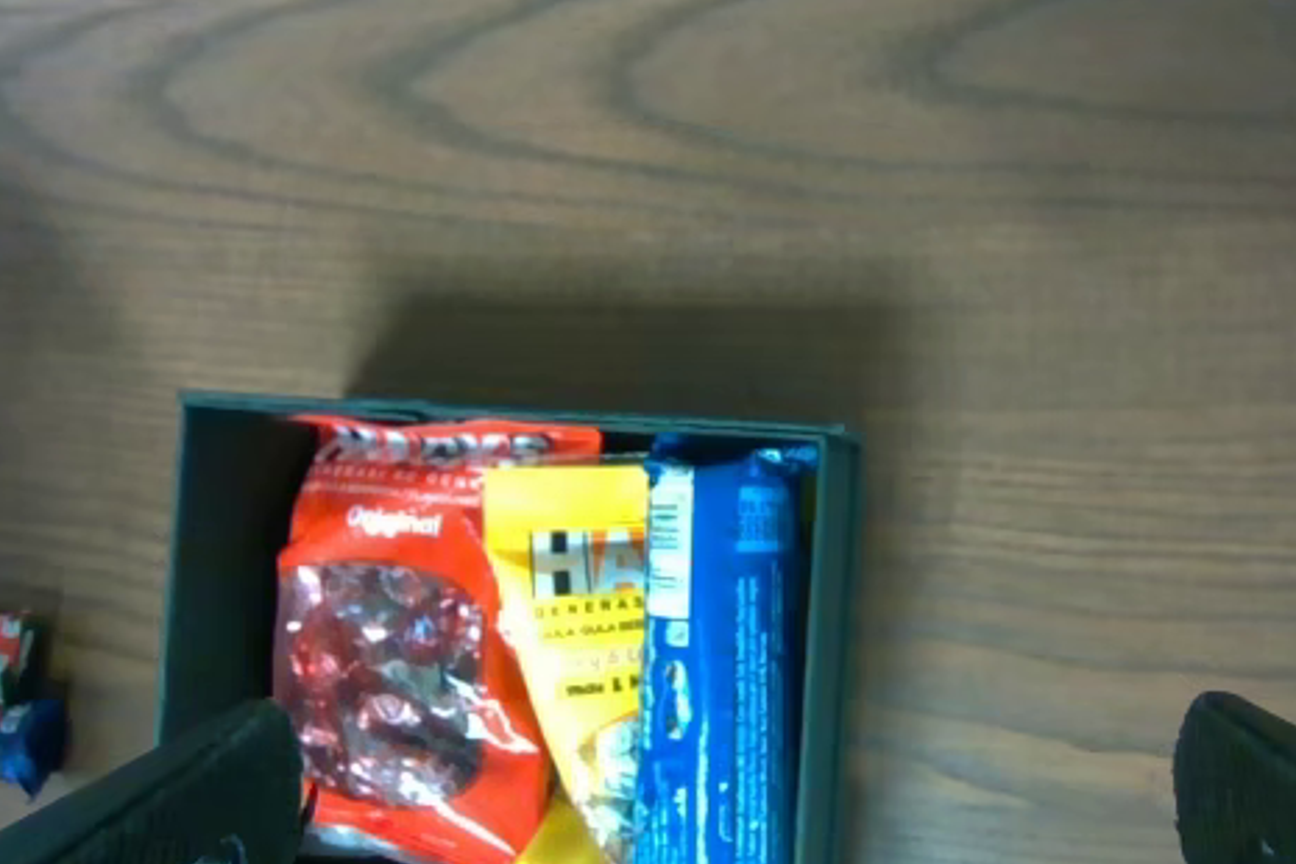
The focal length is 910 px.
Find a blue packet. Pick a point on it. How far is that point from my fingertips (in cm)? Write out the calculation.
Where the fingertips would meet: pixel (722, 771), depth: about 9.5 cm
Blue packet: pixel (723, 514), depth: about 24.3 cm
Ahead = object depth - fingertip depth = 24.3 - 9.5 = 14.8 cm
Right of the fingertips: about 0.0 cm
Down from the fingertips: about -1.5 cm
Distance = sqrt(ahead^2 + right^2 + down^2) = sqrt(14.8^2 + 0.0^2 + (-1.5)^2) = 14.9 cm
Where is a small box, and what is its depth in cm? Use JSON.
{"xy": [246, 447], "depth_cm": 28.9}
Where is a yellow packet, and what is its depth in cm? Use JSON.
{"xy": [561, 511], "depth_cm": 27.8}
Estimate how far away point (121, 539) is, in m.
0.36
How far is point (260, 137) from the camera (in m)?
0.36
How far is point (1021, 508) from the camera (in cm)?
29.5
